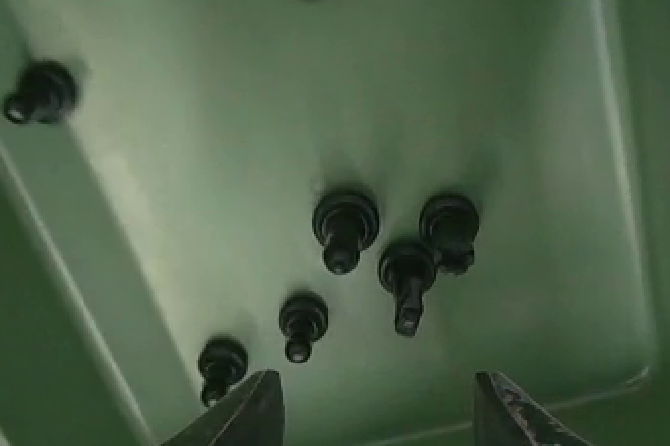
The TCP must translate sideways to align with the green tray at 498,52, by 3 cm right.
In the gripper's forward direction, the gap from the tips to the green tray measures 10 cm.
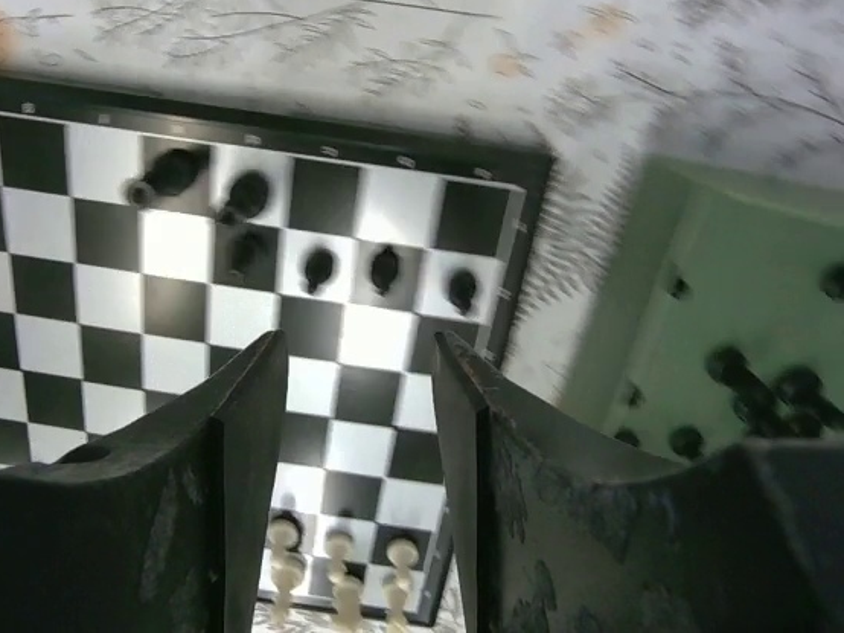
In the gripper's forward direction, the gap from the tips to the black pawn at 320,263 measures 9 cm.
